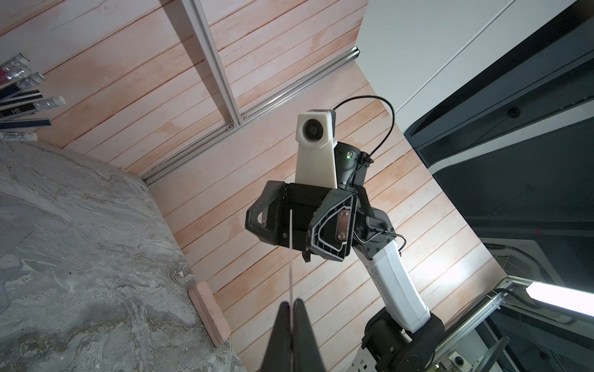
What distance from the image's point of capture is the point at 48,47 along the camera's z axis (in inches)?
12.82

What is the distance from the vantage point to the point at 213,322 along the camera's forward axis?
556mm

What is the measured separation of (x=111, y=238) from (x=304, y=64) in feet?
2.493

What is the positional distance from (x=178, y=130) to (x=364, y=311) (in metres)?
0.869

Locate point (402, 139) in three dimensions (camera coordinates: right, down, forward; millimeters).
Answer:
(468, -205, 868)

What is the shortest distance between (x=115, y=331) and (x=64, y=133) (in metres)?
0.403

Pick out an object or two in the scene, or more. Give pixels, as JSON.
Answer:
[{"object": "red card", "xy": [291, 251]}]

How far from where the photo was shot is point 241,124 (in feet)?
2.571

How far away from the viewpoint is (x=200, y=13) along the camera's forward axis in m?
0.373

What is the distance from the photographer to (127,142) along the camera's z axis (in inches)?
22.55

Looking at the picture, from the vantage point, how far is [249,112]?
787 mm

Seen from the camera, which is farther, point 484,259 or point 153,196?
point 484,259

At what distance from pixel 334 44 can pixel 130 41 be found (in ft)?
2.160

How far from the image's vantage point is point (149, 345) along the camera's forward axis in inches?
14.60

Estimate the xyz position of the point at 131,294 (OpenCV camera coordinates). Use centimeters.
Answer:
(-30.4, 18.3, 39.6)

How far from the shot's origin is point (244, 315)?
0.729 metres

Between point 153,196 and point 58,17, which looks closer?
point 58,17

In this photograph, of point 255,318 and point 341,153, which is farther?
point 255,318
